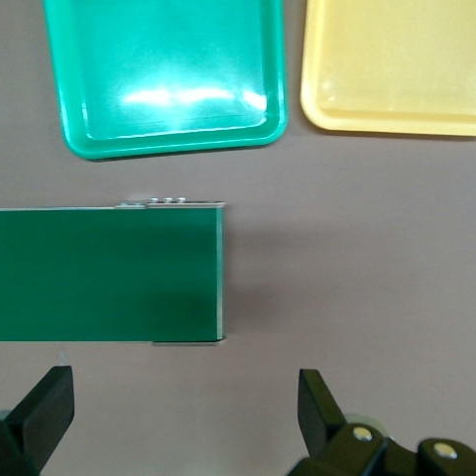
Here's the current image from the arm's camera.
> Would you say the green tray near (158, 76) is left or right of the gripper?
left
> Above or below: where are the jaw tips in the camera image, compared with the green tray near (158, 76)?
below
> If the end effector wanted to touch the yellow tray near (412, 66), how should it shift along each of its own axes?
23.8 cm to the right, 22.3 cm up and 29.4 cm forward
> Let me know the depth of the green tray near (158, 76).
43.8 cm
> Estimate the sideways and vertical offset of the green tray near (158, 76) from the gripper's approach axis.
5.1 cm to the left and 21.3 cm up
